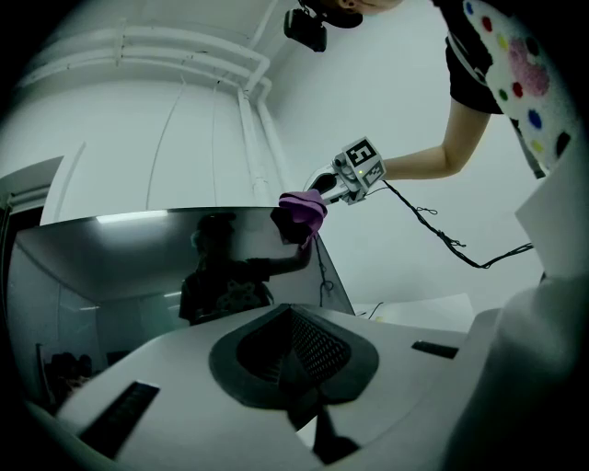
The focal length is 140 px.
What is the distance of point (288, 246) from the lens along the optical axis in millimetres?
235

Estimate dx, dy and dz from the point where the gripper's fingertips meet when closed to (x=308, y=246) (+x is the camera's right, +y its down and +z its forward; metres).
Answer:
(0.022, -0.034, 0.152)

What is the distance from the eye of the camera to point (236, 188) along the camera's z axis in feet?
2.260

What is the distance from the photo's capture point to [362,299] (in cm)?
74.1

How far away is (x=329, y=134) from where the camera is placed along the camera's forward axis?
34.00 inches

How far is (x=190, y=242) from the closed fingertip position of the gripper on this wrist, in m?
0.150

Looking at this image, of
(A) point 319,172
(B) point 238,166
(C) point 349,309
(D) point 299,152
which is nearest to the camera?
(C) point 349,309

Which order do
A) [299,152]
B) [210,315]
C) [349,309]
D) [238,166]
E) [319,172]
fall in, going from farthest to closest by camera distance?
[299,152]
[238,166]
[319,172]
[349,309]
[210,315]

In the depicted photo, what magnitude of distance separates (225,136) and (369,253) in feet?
3.821

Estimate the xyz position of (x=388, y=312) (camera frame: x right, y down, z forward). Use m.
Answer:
(0.429, 0.344, 0.506)

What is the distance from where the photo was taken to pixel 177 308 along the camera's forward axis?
4.56 inches

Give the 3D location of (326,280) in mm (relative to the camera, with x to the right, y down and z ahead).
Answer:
(61, 82, 246)

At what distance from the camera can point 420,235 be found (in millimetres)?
540

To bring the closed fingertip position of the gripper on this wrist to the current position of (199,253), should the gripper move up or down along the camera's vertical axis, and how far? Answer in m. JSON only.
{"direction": "up", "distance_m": 0.031}

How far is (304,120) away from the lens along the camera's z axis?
40.00 inches

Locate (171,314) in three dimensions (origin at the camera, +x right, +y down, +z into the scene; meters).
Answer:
(-0.130, 0.085, 0.109)

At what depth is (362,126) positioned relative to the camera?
27.43 inches

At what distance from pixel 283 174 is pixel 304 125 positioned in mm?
586

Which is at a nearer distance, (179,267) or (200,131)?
(179,267)

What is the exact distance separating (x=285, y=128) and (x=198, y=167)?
1015mm

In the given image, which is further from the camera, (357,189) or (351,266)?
(351,266)

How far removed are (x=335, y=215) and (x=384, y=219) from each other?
0.975ft

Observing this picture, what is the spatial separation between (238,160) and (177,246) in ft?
2.641

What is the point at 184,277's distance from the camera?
133 millimetres

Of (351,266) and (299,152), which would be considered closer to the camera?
(351,266)

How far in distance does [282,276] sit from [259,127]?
1.335 metres

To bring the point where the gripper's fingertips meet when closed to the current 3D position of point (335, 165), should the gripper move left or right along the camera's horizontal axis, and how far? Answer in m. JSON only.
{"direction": "right", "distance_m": 0.087}
